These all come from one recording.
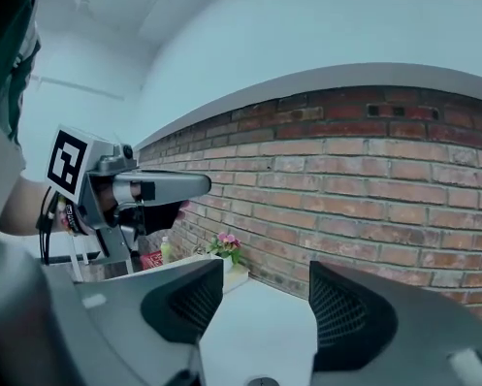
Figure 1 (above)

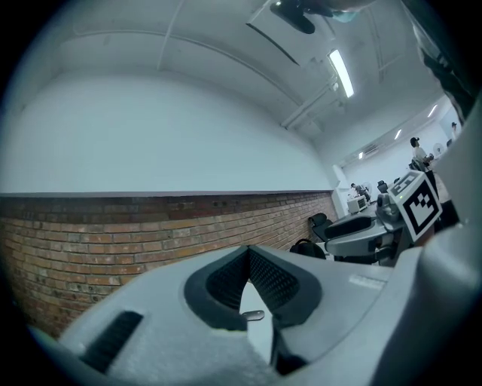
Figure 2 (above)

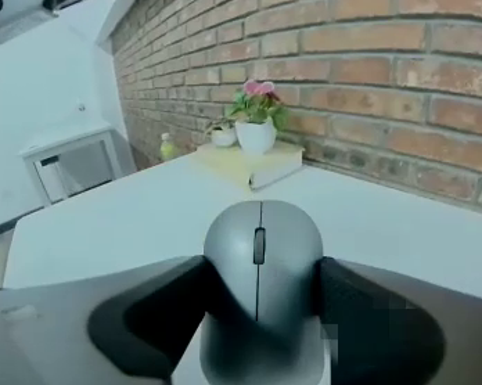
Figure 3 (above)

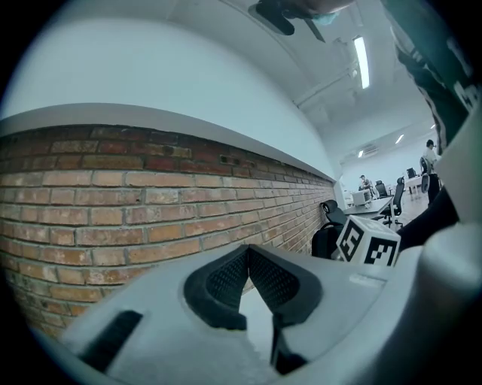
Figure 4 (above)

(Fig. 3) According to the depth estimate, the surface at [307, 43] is 13 in from the camera.
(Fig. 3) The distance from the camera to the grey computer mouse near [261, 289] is 3 in.
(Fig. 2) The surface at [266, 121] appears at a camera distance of 65 in.
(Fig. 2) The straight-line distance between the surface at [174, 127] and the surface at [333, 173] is 140 in.
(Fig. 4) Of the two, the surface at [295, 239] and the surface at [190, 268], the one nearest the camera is the surface at [190, 268].
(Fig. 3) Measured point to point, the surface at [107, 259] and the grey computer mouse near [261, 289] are 11 in apart.
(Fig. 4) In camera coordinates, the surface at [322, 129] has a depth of 107 in.
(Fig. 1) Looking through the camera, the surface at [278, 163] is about 19 in away.
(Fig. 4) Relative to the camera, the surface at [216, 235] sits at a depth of 16 in.
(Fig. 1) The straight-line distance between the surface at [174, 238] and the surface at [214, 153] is 27 in.
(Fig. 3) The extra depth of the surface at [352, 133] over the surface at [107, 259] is 3 in.
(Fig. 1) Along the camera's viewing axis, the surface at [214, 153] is 28 in out.
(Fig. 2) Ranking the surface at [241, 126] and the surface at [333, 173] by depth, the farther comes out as the surface at [333, 173].
